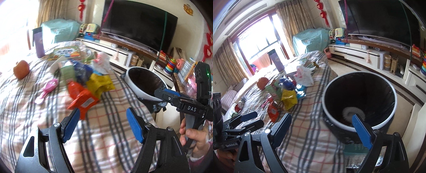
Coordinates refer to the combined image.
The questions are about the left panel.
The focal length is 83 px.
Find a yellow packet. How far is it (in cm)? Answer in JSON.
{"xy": [99, 84], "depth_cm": 20.4}
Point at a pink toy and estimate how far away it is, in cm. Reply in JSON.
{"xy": [46, 89], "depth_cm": 20.9}
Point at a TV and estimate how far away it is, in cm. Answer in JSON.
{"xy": [139, 22], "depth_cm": 84.9}
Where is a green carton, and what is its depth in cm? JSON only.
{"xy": [67, 72], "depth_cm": 18.6}
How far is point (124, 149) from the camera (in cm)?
14.1
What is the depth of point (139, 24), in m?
0.87
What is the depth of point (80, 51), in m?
0.45
